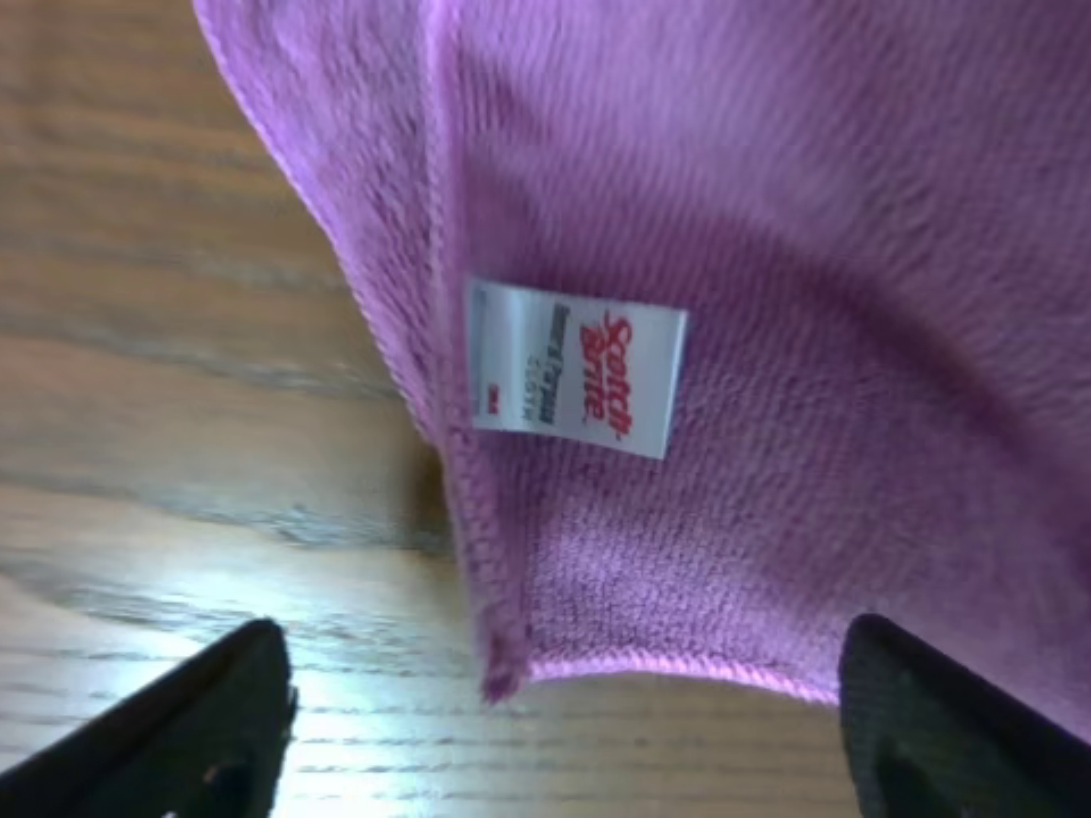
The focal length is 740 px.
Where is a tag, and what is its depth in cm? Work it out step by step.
Location: (573, 355)
Opposite edges: (469, 354), (676, 385)
Size in the image = sqrt((676 - 469)**2 + (385 - 354)**2) = 209 px
True size ~ 3.1 cm
Depth = focal length * true size / size in the image = 740 * 3.1 / 209 = 11.0 cm
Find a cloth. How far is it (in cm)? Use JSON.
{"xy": [942, 194], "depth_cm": 11.3}
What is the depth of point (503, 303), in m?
0.111
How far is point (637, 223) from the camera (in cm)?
11.8
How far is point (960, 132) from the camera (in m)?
0.113
